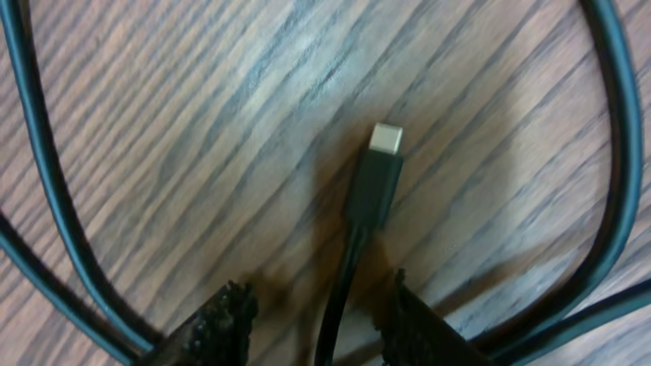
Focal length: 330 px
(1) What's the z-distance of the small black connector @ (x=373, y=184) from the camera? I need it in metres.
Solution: Its depth is about 0.089 metres.
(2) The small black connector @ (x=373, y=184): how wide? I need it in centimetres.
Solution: I'd say 1.1 centimetres.
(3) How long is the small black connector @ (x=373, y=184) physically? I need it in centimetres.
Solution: Around 2.9 centimetres long.
